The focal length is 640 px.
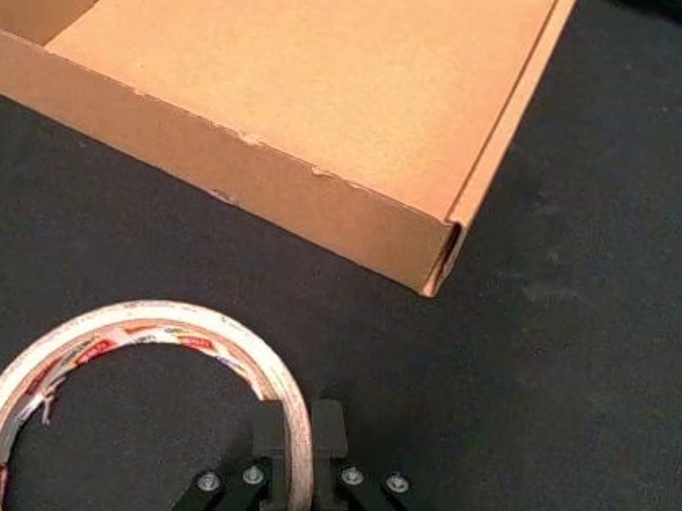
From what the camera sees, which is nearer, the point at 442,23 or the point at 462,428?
the point at 462,428

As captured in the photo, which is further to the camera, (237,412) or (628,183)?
(628,183)

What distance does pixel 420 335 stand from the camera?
0.208 m

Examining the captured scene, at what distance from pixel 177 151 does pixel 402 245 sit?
84 millimetres

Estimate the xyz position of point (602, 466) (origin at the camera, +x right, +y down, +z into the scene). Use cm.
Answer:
(7.3, 5.9, 19.1)

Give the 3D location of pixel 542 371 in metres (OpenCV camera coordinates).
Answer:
(0.061, 0.035, 0.205)

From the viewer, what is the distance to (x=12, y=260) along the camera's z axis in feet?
0.674

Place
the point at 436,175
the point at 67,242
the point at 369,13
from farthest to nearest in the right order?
the point at 369,13, the point at 436,175, the point at 67,242

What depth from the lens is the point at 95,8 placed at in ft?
0.921

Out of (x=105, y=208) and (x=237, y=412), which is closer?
(x=237, y=412)

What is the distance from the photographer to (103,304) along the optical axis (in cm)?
20.1

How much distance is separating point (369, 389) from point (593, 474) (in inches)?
2.57

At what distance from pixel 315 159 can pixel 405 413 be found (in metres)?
0.101

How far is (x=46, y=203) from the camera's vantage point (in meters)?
0.220

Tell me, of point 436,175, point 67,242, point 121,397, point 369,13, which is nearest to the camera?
point 121,397

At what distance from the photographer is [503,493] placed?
0.600 feet

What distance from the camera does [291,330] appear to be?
20.3 cm

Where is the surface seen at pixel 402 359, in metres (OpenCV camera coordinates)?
(0.018, 0.032, 0.202)

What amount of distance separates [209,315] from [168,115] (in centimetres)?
6.8

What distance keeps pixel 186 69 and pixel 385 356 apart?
0.149m

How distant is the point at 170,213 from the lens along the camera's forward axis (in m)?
0.223

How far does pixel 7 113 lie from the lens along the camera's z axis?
0.793 feet

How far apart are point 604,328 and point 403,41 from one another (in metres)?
0.150
